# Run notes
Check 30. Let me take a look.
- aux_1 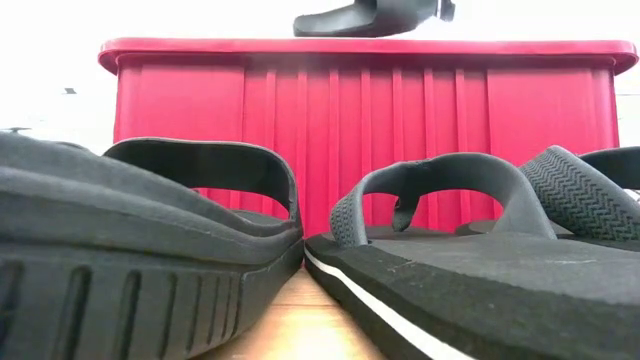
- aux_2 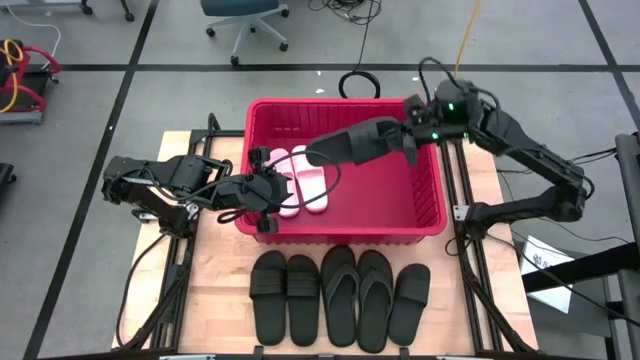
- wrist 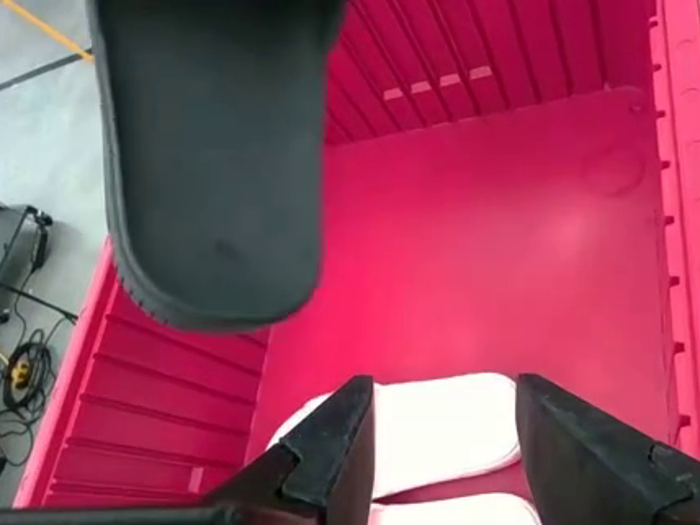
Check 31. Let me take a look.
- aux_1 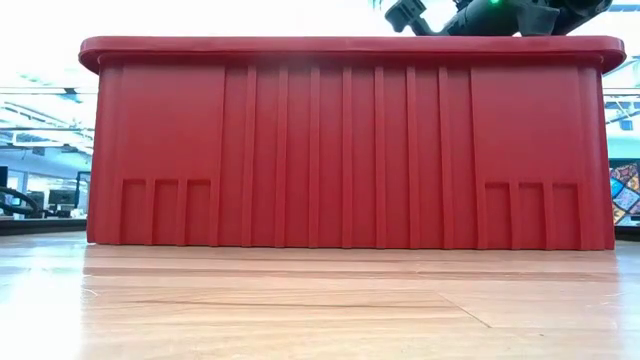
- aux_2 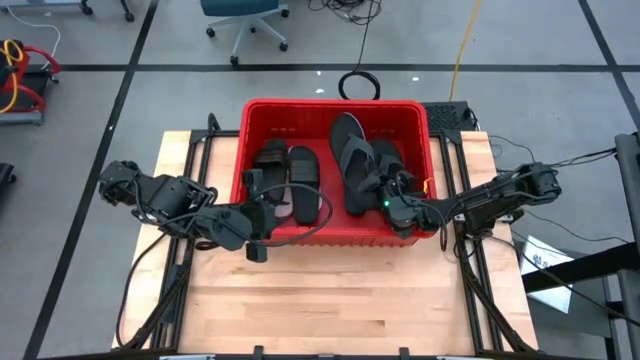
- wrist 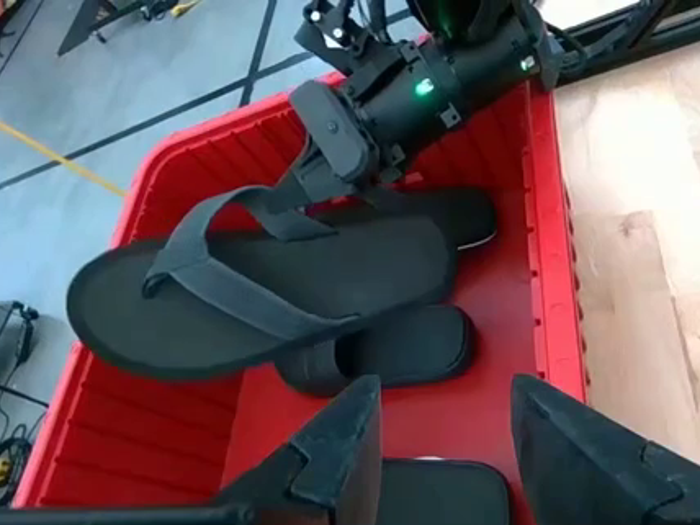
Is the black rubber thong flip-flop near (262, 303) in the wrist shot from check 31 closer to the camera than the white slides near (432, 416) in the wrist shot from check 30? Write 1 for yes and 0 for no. 1
